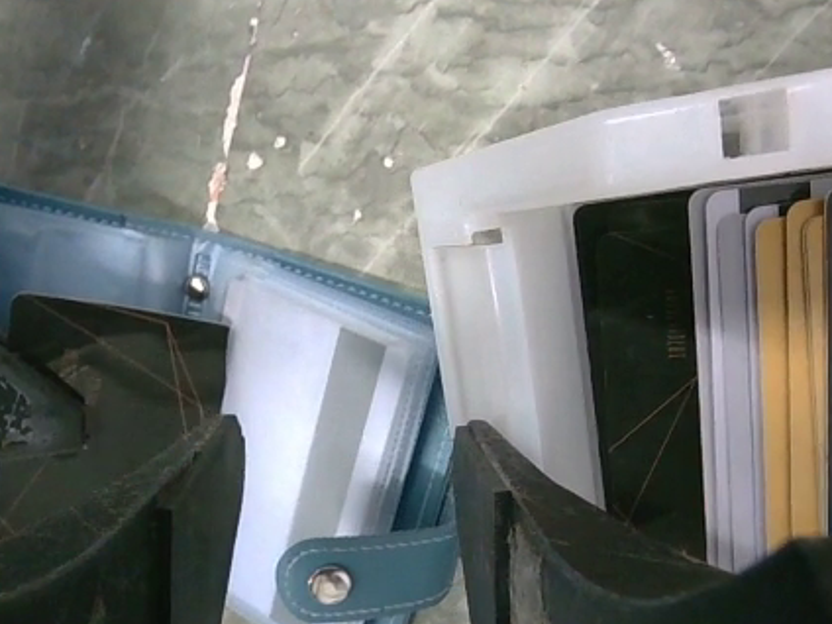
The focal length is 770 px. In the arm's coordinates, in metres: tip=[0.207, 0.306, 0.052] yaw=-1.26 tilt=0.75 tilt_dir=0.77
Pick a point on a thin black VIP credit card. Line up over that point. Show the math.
Thin black VIP credit card: at (630, 240)
Spot straight below the gripper: (418, 386)
Error right in the picture ≈ 0.045 m
Error up in the picture ≈ 0.035 m
Picture right, in the arm's axes = (cos(yaw), sin(yaw)) = (cos(-1.26), sin(-1.26)) = (0.306, -0.952)
Picture up, in the arm's axes = (-sin(yaw), cos(yaw)) = (0.952, 0.306)
Move = error right · picture right + error up · picture up = 0.045 · (0.306, -0.952) + 0.035 · (0.952, 0.306) = (0.047, -0.032) m
Target = tip + move = (0.207, 0.306) + (0.047, -0.032) = (0.254, 0.274) m
Distance to move = √(0.047² + (-0.032)²) = 0.057 m
Lined up to begin with (within 0.02 m)? 0.057 ≥ 0.02, so no
